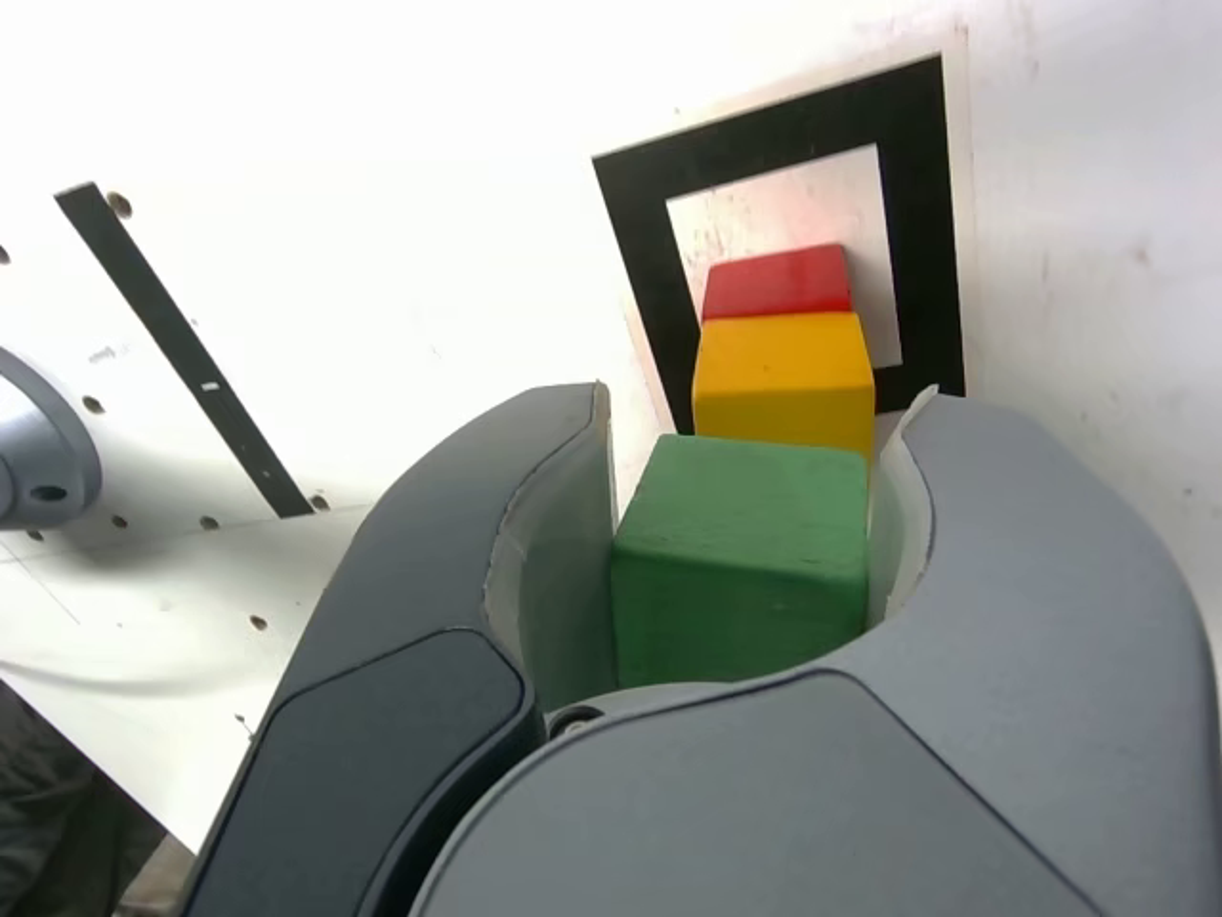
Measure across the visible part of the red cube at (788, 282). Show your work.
Real size ≈ 4.1 cm
Edges: (705, 289), (851, 277)
Size in the image = √((851 - 705)² + (289 - 277)²) = 146 px
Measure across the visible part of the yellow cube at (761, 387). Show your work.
Real size ≈ 3.9 cm
Edges: (694, 387), (871, 387)
Size in the image = 871 - 694 = 177 px
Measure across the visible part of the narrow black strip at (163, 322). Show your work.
Real size ≈ 14.7 cm
Edges: (74, 190), (294, 514)
Size in the image = √((294 - 74)² + (514 - 190)²) = 392 px
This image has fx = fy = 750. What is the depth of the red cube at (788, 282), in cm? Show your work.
Depth = focal length · real size / size in the image = 750 · 4.1 / 146 = 21.1 cm
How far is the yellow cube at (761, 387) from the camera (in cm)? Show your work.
Depth = focal length · real size / size in the image = 750 · 3.9 / 177 = 16.5 cm
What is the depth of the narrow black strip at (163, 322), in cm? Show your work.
Depth = focal length · real size / size in the image = 750 · 14.7 / 392 = 28.1 cm
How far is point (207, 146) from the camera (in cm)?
24.1
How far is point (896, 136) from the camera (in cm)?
20.4
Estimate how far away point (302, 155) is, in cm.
23.7
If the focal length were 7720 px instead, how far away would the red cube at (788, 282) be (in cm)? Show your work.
Depth = focal length · real size / size in the image = 7720 · 4.1 / 146 = 216.8 cm
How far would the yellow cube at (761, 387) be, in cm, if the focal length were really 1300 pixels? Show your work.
Depth = focal length · real size / size in the image = 1300 · 3.9 / 177 = 28.6 cm
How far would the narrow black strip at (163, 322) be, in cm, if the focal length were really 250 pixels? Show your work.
Depth = focal length · real size / size in the image = 250 · 14.7 / 392 = 9.4 cm
